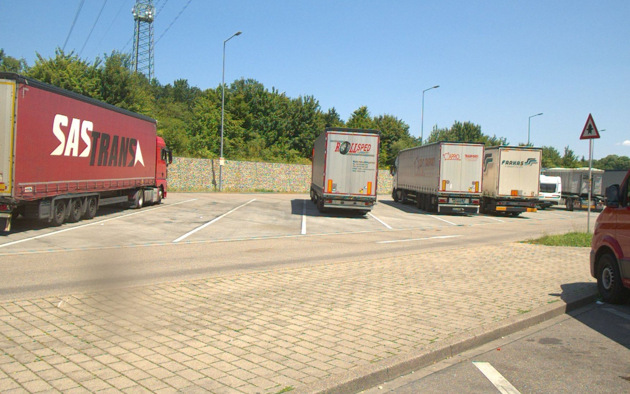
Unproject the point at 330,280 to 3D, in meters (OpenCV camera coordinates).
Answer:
(0.23, 1.20, 8.60)

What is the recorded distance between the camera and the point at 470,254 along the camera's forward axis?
40.4 ft

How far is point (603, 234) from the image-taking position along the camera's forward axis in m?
8.46

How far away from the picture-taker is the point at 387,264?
34.4ft

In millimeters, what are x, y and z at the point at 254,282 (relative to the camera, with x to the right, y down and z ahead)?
(-873, 1172, 8252)

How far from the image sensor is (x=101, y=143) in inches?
810

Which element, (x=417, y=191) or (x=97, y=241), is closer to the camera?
(x=97, y=241)

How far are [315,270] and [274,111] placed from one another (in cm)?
5069

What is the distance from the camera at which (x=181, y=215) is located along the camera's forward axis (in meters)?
23.8

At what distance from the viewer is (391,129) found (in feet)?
233

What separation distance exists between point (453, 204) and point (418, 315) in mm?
26657

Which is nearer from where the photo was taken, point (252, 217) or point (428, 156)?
point (252, 217)

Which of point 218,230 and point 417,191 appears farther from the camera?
point 417,191

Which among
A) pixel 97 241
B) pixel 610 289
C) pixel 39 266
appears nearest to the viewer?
pixel 610 289

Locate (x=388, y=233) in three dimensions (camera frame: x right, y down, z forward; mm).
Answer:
(2515, 1200, 19539)

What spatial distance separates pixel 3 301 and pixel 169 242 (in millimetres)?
8330

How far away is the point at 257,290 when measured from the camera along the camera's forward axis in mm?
7627

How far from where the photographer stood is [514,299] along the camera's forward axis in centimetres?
769

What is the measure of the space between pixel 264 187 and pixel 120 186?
2926cm

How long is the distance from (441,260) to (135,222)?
41.2ft

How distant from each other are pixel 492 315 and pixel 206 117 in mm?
46827

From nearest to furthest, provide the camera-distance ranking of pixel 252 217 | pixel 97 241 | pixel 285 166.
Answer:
pixel 97 241, pixel 252 217, pixel 285 166

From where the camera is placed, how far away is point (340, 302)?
7024mm
